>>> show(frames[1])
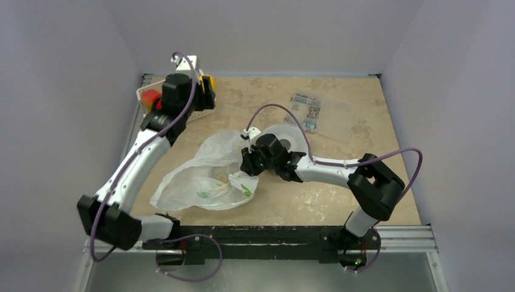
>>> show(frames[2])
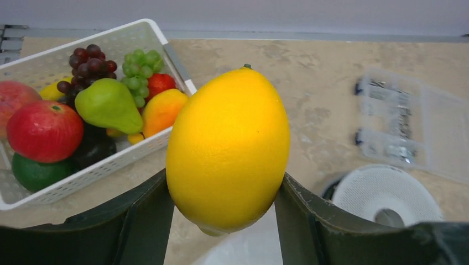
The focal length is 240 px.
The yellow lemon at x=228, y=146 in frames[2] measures 6.6 cm across.
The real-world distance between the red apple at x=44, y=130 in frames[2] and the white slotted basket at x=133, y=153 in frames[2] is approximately 11.1 cm.
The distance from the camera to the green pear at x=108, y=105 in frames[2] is 31.6 cm.
